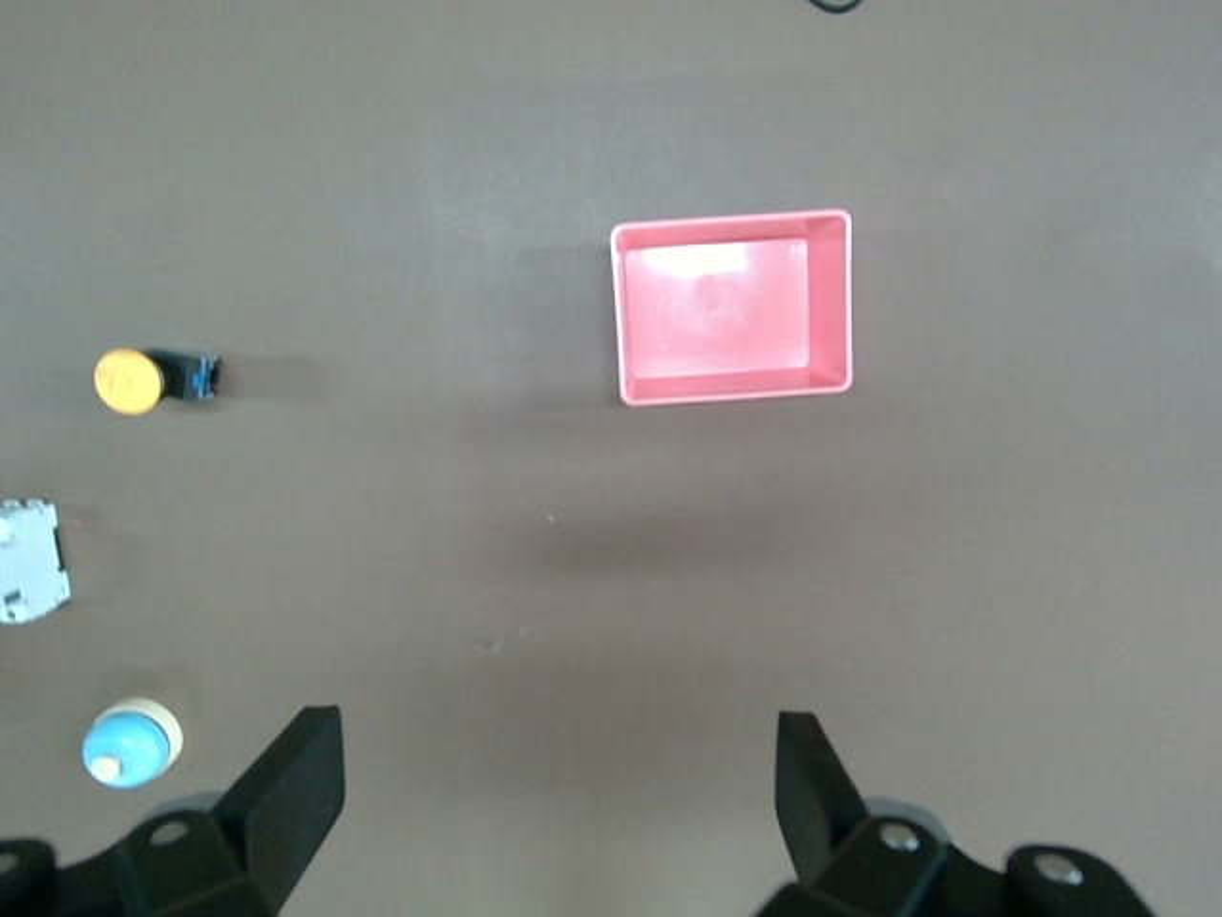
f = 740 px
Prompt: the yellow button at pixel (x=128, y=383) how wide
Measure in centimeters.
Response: It measures about 4.0 cm.

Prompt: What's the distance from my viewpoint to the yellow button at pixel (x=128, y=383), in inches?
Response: The yellow button at pixel (x=128, y=383) sits about 17.7 in away.

